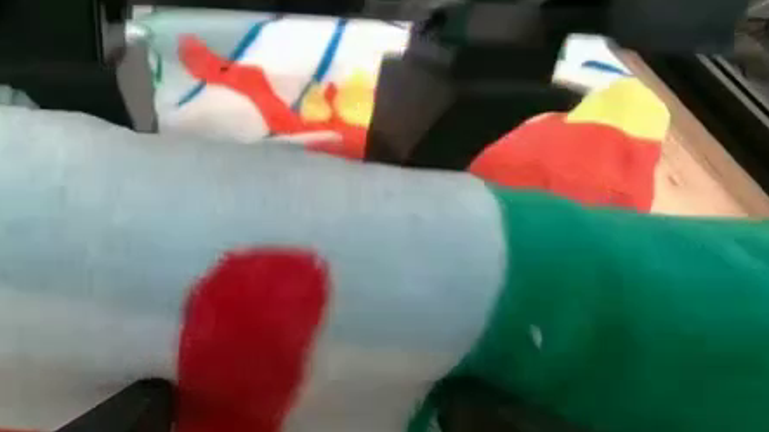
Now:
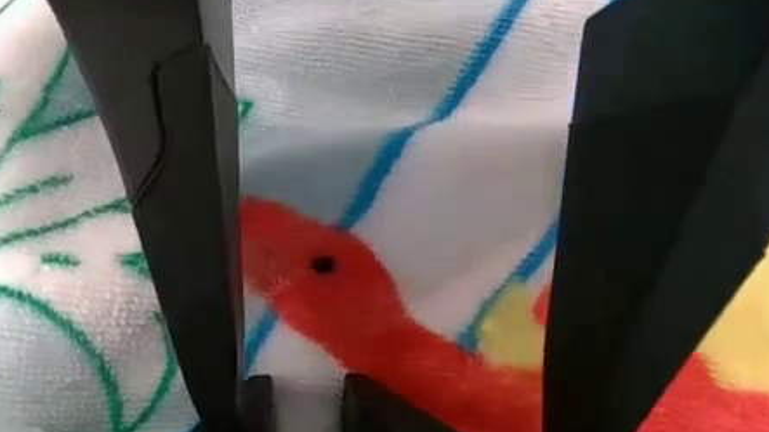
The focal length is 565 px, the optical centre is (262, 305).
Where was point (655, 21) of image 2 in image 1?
moved
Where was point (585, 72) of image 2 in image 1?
moved
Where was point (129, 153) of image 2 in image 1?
moved
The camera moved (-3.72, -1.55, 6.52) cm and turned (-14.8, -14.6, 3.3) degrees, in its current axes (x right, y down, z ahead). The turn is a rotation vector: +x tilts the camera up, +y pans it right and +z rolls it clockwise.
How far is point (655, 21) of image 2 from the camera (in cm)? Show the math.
Same point in image 1: it moved, so can't triangulate
Depth ~ 6.2 cm
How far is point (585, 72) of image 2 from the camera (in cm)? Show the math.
Same point in image 1: it moved, so can't triangulate
Depth ~ 7.1 cm
